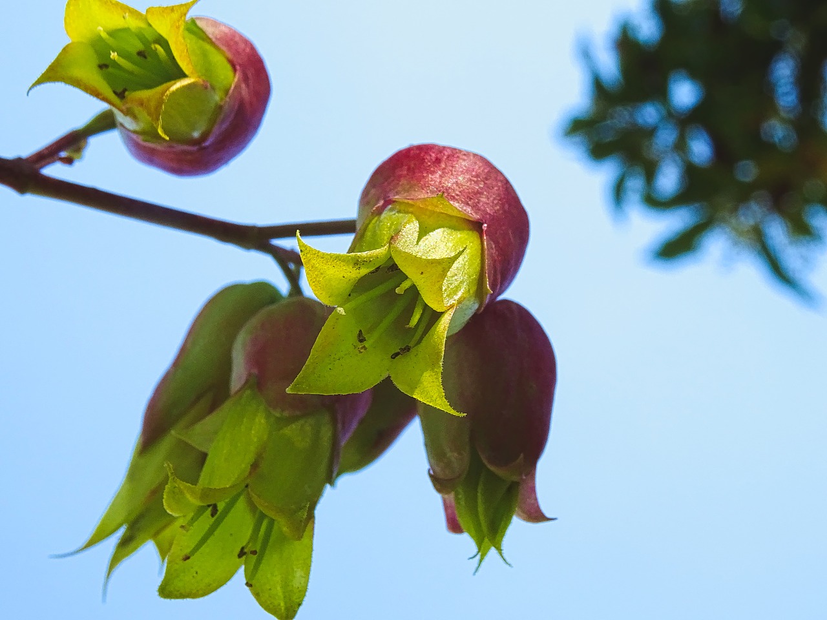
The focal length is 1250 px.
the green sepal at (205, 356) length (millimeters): 20
